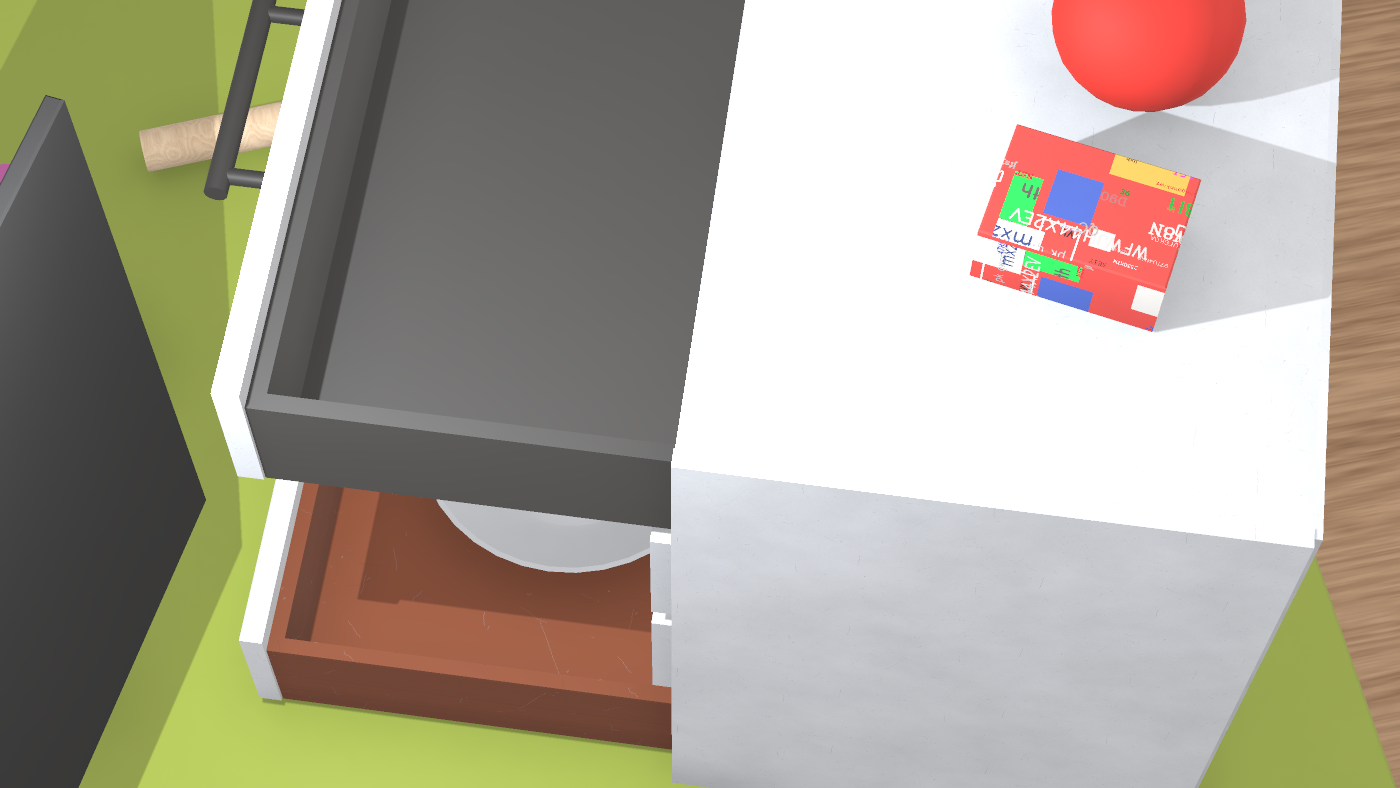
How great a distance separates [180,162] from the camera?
1631 mm

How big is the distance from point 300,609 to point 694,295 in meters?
0.321

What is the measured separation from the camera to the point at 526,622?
4.916 feet

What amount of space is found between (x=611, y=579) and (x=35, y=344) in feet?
1.560

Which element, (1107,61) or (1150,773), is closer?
(1107,61)

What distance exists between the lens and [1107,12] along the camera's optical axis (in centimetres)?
115.4

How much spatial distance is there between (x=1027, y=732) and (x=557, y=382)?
293mm

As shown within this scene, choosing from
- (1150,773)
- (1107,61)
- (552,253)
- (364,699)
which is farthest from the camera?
(364,699)

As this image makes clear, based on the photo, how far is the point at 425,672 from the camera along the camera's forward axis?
1.417 m

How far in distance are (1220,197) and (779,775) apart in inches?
16.44

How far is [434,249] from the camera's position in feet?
4.200

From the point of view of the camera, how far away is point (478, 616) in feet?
4.921

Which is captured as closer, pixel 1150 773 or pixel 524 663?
pixel 1150 773

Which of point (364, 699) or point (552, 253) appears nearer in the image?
point (552, 253)

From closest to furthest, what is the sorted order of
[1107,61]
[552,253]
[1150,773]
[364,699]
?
[1107,61], [552,253], [1150,773], [364,699]

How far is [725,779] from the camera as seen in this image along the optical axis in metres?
1.453

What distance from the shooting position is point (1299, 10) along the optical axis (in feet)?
4.053

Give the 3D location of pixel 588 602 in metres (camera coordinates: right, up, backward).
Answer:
(-0.061, -0.114, -1.504)

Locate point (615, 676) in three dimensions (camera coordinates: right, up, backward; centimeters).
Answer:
(-4.5, -15.2, -148.4)

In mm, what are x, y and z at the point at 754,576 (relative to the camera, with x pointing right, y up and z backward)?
(24, -80, -1214)

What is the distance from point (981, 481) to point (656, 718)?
14.12 inches

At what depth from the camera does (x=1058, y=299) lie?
3.812 feet

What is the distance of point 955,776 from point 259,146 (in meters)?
0.570
